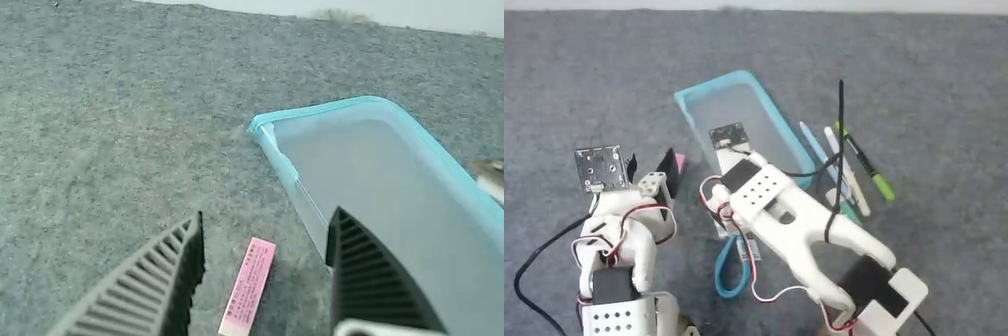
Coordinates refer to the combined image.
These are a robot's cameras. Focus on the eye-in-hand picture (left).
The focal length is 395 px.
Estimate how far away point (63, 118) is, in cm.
29.7
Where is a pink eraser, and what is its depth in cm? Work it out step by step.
Location: (247, 290)
Edge pixels: (234, 287), (261, 296)
Apparent size = √((261 - 234)² + (296 - 287)²) = 28 px
Real size ≈ 1.5 cm
Depth = focal length · real size / apparent size = 395 · 1.5 / 28 = 21.2 cm
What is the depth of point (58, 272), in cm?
22.6
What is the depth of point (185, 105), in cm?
30.5
